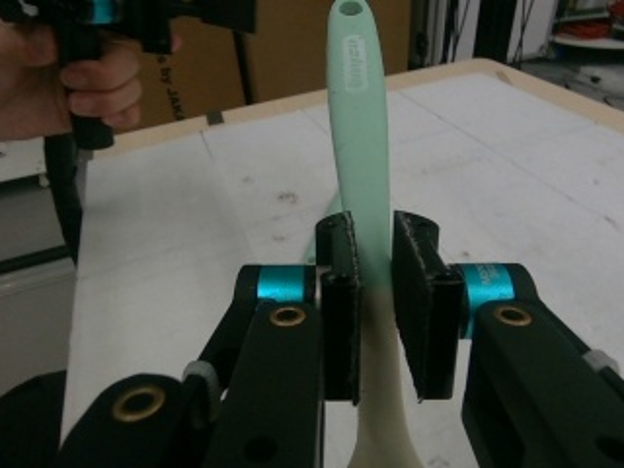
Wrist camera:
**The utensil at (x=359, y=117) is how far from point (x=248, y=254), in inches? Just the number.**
8.4

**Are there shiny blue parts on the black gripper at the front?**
Yes, there are shiny blue parts on both sides of it.

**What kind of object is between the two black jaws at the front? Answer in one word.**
Utensil

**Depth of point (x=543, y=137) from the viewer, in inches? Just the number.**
16.2

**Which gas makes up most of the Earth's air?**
nitrogen

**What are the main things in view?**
gripper, green utensil, white tabletop, hand, cardboard

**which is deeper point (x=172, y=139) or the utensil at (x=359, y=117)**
point (x=172, y=139)

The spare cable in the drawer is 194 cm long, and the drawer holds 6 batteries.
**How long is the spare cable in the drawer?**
194 cm

